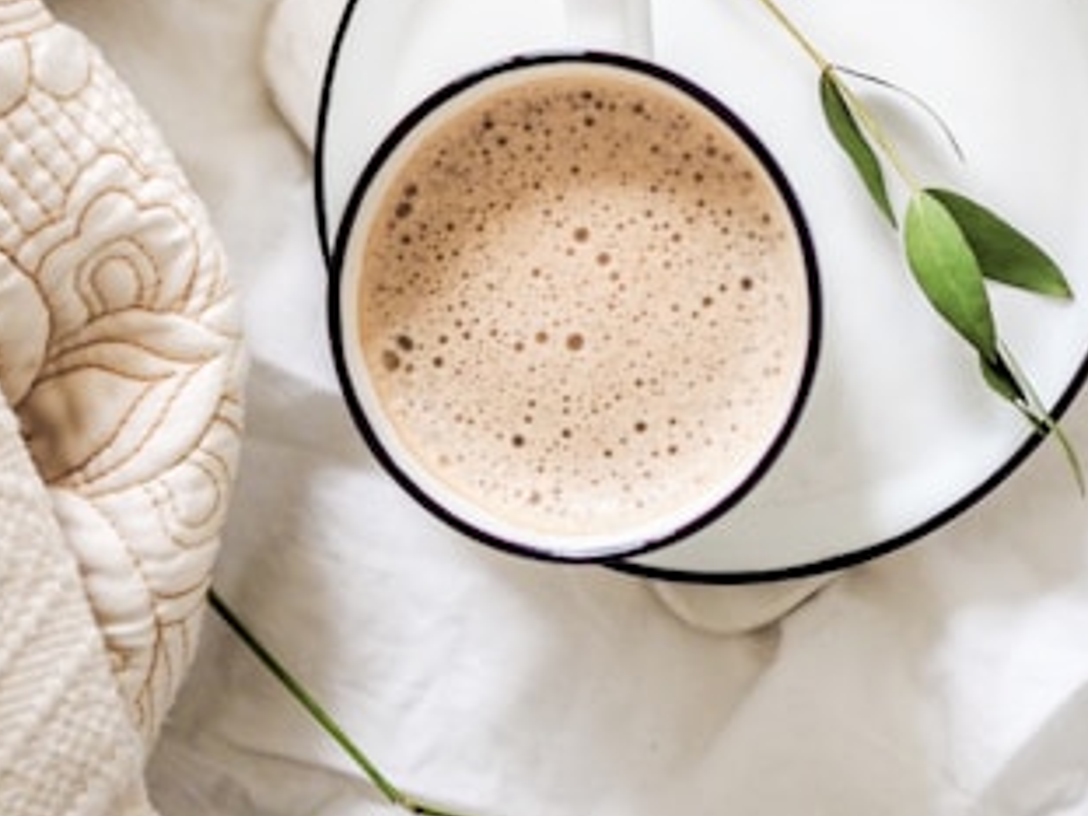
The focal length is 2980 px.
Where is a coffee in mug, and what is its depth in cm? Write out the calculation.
Pixel: (575, 306)
Edges: (530, 57), (624, 555)
Size in pixels = √((624 - 530)² + (555 - 57)²) = 507 px
Real size ≈ 9.5 cm
Distance = focal length × real size / size in pixels = 2980 × 9.5 / 507 = 55.8 cm
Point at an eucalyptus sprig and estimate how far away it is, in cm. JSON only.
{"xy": [890, 183], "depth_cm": 59.2}
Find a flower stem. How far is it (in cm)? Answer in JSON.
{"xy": [379, 775], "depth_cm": 61.4}
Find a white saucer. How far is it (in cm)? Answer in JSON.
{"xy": [876, 8], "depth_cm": 59.6}
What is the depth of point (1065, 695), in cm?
60.4
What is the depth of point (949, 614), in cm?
61.4
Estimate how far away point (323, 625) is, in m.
0.622
